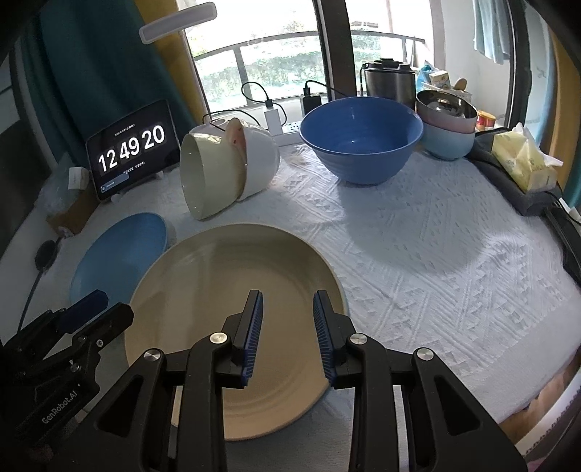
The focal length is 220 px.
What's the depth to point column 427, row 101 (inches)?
11.3 in.
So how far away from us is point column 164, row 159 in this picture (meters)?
0.429 m.
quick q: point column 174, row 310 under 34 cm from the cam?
Yes.
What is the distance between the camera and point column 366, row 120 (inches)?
11.9 in.
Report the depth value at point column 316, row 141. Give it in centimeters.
29.4 cm.
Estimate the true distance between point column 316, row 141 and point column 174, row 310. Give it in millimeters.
277 mm.
